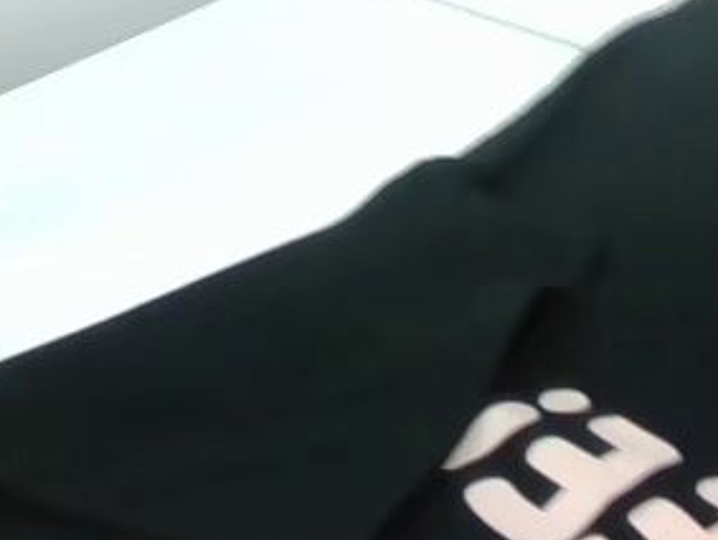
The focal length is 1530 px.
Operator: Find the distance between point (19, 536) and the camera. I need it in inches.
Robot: 17.9
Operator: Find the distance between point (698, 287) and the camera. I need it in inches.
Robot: 19.3
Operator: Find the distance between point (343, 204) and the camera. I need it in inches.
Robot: 23.3
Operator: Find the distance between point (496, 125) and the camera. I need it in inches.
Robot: 24.4
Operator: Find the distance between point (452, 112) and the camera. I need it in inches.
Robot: 25.1
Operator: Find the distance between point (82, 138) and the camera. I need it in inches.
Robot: 27.9
